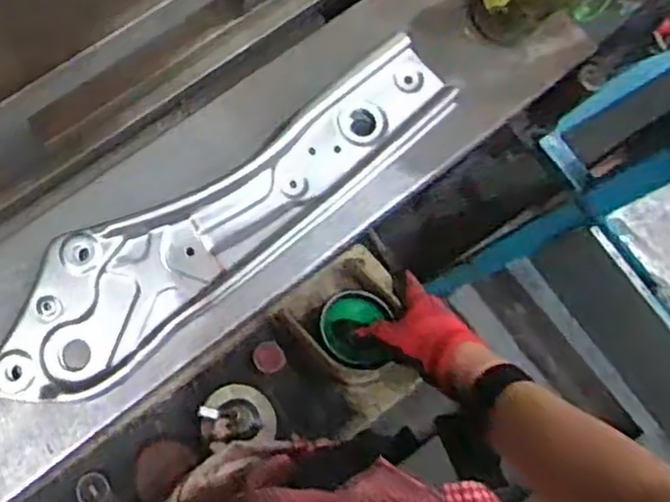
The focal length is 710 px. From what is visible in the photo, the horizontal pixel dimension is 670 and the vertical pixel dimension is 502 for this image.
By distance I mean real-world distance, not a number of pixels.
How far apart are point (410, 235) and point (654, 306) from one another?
2.545ft

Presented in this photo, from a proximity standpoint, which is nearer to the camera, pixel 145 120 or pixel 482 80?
pixel 145 120

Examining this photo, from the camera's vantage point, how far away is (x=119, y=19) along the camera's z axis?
472 mm

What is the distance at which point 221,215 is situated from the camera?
0.56 meters

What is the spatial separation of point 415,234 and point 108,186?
1.06 meters

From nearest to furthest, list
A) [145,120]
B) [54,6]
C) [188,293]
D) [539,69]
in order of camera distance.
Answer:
[54,6]
[188,293]
[145,120]
[539,69]

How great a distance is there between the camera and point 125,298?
0.53 m

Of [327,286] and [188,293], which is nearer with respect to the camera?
[188,293]

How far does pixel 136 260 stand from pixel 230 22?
0.22 meters

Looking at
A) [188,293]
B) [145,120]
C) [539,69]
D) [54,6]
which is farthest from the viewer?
[539,69]

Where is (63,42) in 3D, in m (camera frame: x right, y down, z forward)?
(-0.188, -0.145, 0.461)

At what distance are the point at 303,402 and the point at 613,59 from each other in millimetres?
436

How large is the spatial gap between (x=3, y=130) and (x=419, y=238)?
1.32 m

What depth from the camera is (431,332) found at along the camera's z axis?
2.161ft

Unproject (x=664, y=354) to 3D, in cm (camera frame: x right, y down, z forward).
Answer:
(40.3, 12.7, 103.0)

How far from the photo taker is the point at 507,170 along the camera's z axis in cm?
157.8

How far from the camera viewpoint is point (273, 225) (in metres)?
0.58

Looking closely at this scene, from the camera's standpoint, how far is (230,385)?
0.69 meters

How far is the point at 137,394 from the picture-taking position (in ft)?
1.75

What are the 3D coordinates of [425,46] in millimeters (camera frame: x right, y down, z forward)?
(80, -192, 686)

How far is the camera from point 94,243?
525mm

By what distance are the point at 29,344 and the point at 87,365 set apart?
46 millimetres

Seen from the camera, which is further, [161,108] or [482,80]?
[482,80]
